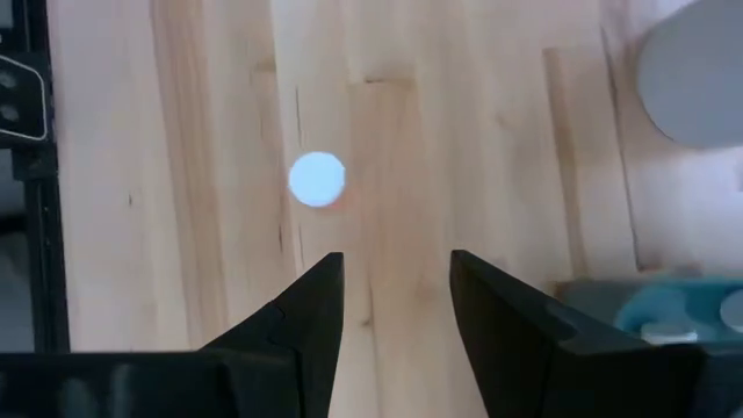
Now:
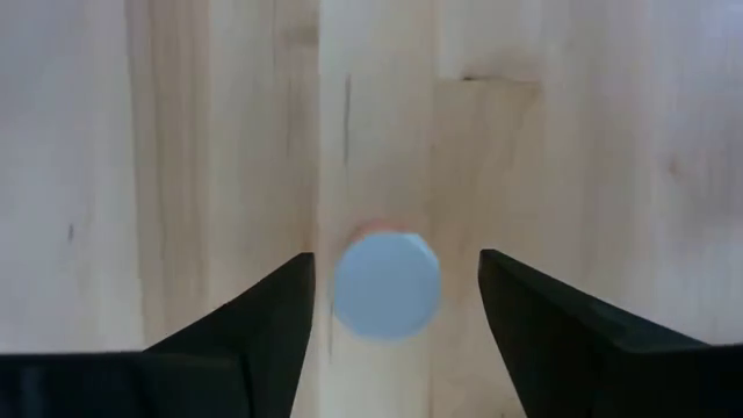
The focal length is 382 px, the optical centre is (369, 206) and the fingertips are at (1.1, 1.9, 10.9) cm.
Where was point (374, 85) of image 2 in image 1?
[312, 91]
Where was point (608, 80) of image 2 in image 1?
[454, 70]
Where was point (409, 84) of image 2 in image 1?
[332, 88]
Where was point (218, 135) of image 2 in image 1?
[220, 133]
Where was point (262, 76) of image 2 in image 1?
[244, 93]
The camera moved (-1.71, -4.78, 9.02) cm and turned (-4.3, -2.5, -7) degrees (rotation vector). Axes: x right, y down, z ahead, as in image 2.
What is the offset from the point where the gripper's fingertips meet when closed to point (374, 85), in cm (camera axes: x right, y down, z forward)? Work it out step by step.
Match in image 1: (312, 91)
Lens distortion: small
With the camera's turn undone = (312, 91) rotated by (4.3, 2.5, 7) degrees = (344, 54)
Shift in y = 54 - 85 = -31 px
Pixels from centre = 54 - 206 = -152 px
Depth = (focal length · move down - pixels from centre · move ahead) / shift = (382 · (-4.78) - (-152) · 9.02) / (-31) = (-1825.96 - (-1371.04)) / (-31) = -454.92 / (-31) = 14.7 cm
Right of the camera = (x - centre x) · depth / focal length = (374 - 369) · 14.7 / 382 = 0.2 cm
Down from the camera = (y - centre y) · depth / focal length = (85 - 206) · 14.7 / 382 = -4.7 cm
From the fingertips = (right, down, depth) - fingertips = (0.2, -4.7, 14.7) - (1.1, 1.9, 10.9) = (-0.9, -6.6, 3.8) cm
Is that point where the fingertips would close? no
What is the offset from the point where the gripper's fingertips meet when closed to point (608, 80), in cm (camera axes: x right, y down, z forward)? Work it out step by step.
Match in image 1: (454, 70)
Lens distortion: small
With the camera's turn undone = (454, 70) rotated by (4.3, 2.5, 7) degrees = (493, 48)
Shift in x = 493 - 608 = -115 px
Pixels from centre = 493 - 369 = 124 px
Depth = (focal length · move right - pixels from centre · move ahead) / shift = (382 · (-1.71) - 124 · 9.02) / (-115) = (-653.22 - 1118.48) / (-115) = -1771.7 / (-115) = 15.4 cm
Right of the camera ≈ 9.8 cm
Down from the camera ≈ -5.1 cm
From the fingertips = (right, down, depth) - fingertips = (9.8, -5.1, 15.4) - (1.1, 1.9, 10.9) = (8.7, -7.0, 4.5) cm
Is that point where the fingertips would close? no
